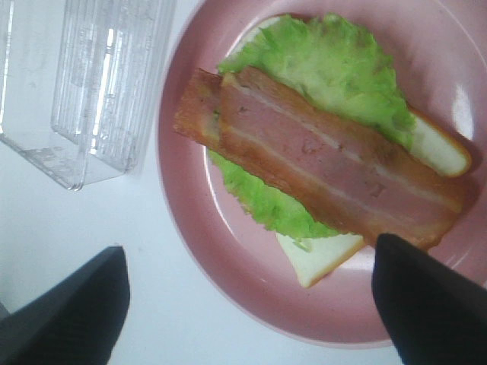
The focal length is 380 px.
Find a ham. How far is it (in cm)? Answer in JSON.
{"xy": [355, 180], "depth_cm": 17.8}
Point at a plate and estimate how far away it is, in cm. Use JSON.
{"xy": [434, 38], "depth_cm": 17.6}
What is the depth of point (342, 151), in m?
0.180
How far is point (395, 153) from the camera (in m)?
0.169
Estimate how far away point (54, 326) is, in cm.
7.7
